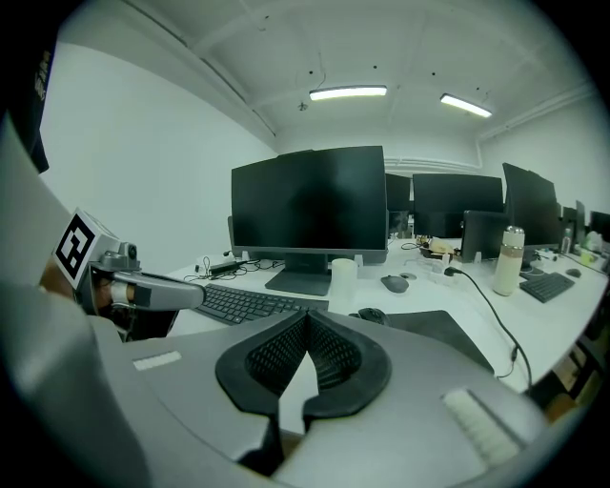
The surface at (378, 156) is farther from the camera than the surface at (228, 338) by 28 centimetres.
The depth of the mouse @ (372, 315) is 25 centimetres.
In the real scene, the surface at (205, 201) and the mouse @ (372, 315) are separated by 190 centimetres, point to point.
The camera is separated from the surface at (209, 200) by 152 centimetres.
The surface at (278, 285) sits 46 centimetres from the camera.
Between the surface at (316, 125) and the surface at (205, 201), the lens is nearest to the surface at (205, 201).
